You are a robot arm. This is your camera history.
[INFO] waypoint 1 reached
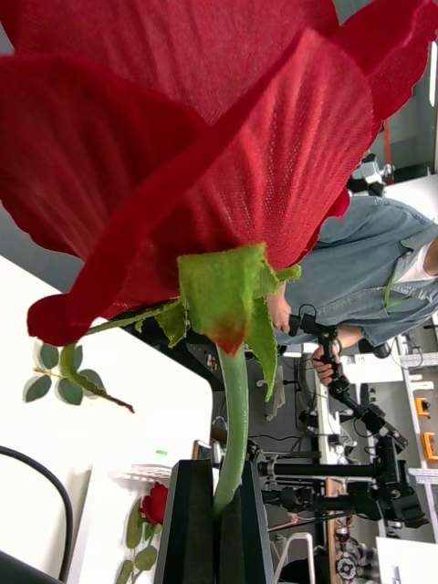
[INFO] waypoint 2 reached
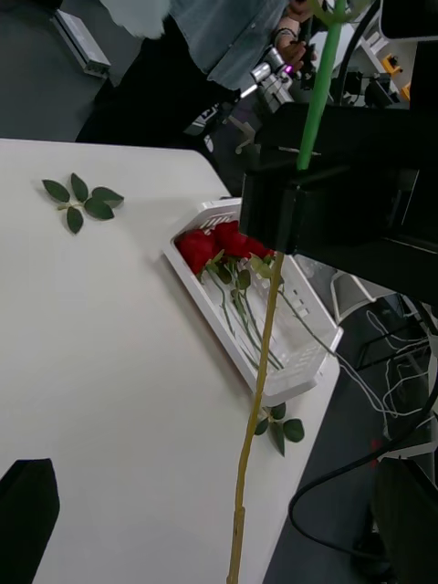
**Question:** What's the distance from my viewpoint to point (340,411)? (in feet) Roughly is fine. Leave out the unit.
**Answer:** 8

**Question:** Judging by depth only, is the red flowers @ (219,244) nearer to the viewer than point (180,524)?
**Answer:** no

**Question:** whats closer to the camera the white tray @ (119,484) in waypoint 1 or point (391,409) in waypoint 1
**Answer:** white tray @ (119,484) in waypoint 1

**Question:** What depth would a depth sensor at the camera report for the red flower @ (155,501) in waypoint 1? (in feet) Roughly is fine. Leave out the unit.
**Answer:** 2

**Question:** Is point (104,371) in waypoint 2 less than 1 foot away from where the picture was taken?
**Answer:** no

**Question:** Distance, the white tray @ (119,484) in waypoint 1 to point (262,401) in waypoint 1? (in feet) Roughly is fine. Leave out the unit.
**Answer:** 10

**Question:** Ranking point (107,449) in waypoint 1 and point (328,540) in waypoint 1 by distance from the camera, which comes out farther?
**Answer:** point (328,540) in waypoint 1

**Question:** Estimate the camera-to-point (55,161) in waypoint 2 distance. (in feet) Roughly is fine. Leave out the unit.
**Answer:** 2

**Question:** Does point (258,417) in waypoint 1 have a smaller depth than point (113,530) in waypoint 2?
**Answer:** no

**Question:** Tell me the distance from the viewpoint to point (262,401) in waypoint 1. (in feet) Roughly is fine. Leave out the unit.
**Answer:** 11

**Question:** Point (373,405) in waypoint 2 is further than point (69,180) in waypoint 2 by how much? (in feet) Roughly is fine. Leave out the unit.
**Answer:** 7

